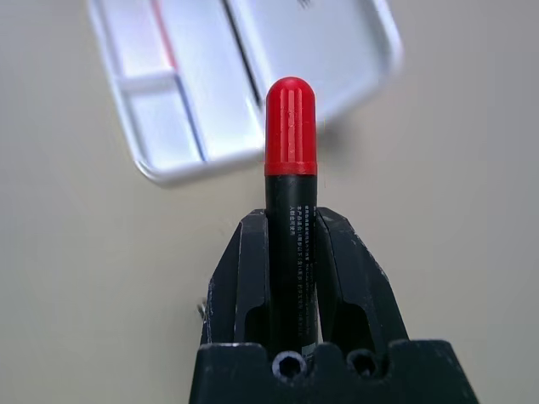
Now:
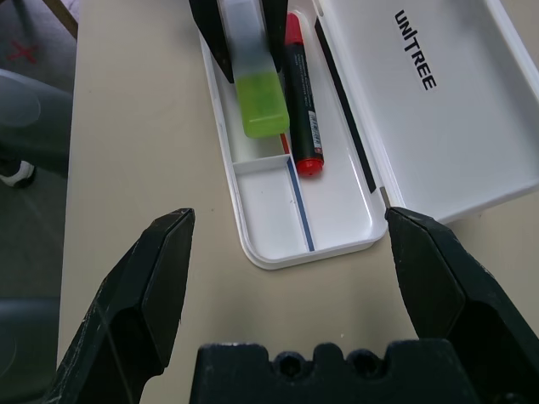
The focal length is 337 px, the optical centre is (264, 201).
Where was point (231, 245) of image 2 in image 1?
[124, 161]
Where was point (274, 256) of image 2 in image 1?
[166, 166]
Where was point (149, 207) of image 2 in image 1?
[30, 127]
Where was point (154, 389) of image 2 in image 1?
[57, 298]
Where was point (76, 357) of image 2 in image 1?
on the gripper
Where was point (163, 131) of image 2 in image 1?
[37, 45]
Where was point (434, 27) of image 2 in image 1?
out of view
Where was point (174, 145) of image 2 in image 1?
[52, 61]
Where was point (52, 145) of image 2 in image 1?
out of view
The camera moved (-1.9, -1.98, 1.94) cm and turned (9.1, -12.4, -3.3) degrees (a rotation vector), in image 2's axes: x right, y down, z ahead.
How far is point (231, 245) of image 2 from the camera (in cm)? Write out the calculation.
Match in image 1: (124, 161)
Lens distortion: small
With the camera's turn undone = (124, 161) rotated by (-9.1, 12.4, 3.3) degrees = (205, 210)
Shift in y = 210 - 245 = -35 px
Pixels from centre = 210 - 201 = 9 px
Depth = (focal length × move down - pixels from centre × move ahead) / shift = (337 × (-1.98) - 9 × 1.94) / (-35) = (-667.26 - 17.46) / (-35) = -684.72 / (-35) = 19.6 cm
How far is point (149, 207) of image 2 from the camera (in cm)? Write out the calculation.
Match in image 1: (30, 127)
Lens distortion: small
With the camera's turn undone = (30, 127) rotated by (-9.1, 12.4, 3.3) degrees = (132, 177)
Shift in y = 177 - 207 = -30 px
Pixels from centre = 177 - 201 = -24 px
Depth = (focal length × move down - pixels from centre × move ahead) / shift = (337 × (-1.98) - (-24) × 1.94) / (-30) = (-667.26 - (-46.56)) / (-30) = -620.7 / (-30) = 20.7 cm
